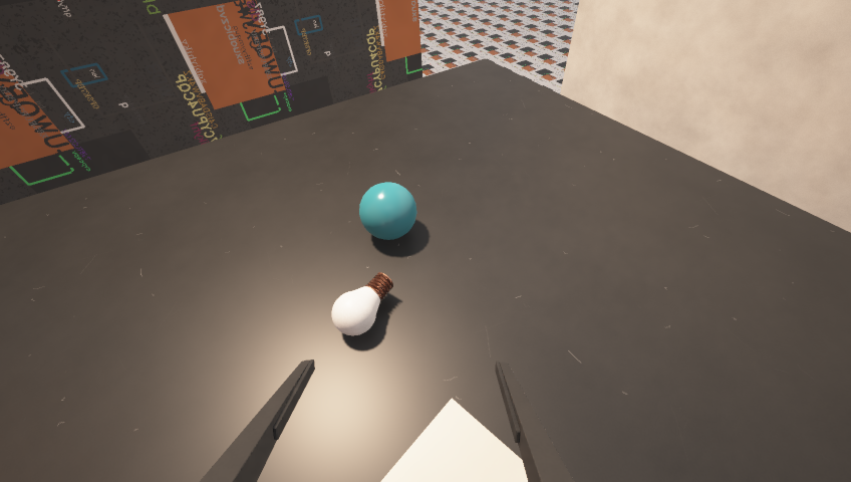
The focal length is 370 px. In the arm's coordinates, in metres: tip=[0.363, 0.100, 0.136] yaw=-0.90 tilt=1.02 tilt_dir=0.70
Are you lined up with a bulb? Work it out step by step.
Bulb: at (360, 306)
Spot straight below the gripper: (418, 426)
Error right in the picture: about -0.034 m
Error up in the picture: about 0.057 m
Picture right, in the arm's axes = (cos(yaw), sin(yaw)) = (cos(-0.90), sin(-0.90)) = (0.622, -0.783)
Picture up, in the arm's axes = (-sin(yaw), cos(yaw)) = (0.783, 0.622)
Move = error right * picture right + error up * picture up = -0.034 * (0.622, -0.783) + 0.057 * (0.783, 0.622) = (0.023, 0.062) m
New position = tip + move = (0.363, 0.100) + (0.023, 0.062) = (0.386, 0.162) m
Length of the move = sqrt(0.023^2 + 0.062^2) = 0.066 m
Lined up (within 0.02 m)? 0.066 >= 0.02, so no
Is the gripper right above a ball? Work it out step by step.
Ball: at (387, 211)
Spot straight below the gripper: (418, 426)
Error right in the picture: about -0.023 m
Error up in the picture: about 0.128 m
Picture right, in the arm's axes = (cos(yaw), sin(yaw)) = (cos(-0.90), sin(-0.90)) = (0.622, -0.783)
Picture up, in the arm's axes = (-sin(yaw), cos(yaw)) = (0.783, 0.622)
Move = error right * picture right + error up * picture up = -0.023 * (0.622, -0.783) + 0.128 * (0.783, 0.622) = (0.086, 0.098) m
New position = tip + move = (0.363, 0.100) + (0.086, 0.098) = (0.449, 0.198) m
Length of the move = sqrt(0.086^2 + 0.098^2) = 0.130 m
Lined up (within 0.02 m)? 0.130 >= 0.02, so no
